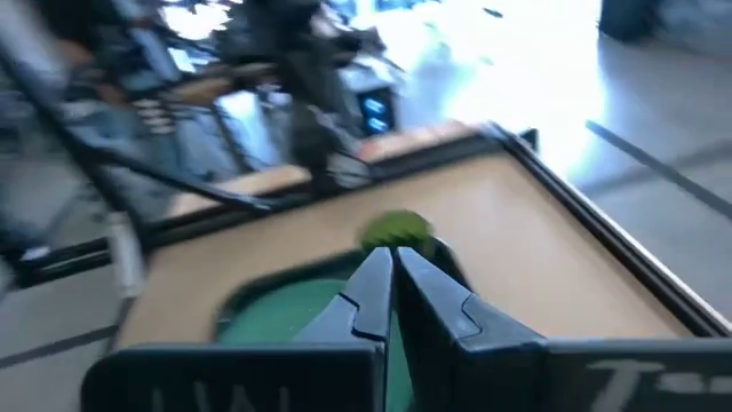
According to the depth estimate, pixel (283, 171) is 84.6 cm from the camera.
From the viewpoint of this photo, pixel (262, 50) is 41.8 cm away.
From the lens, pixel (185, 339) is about 53.9 cm away.
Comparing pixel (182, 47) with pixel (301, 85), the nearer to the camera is pixel (301, 85).
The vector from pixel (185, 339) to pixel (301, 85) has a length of 39.7 cm.
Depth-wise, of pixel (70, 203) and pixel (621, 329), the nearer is pixel (621, 329).
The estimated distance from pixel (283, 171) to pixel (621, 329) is 67.5 cm.
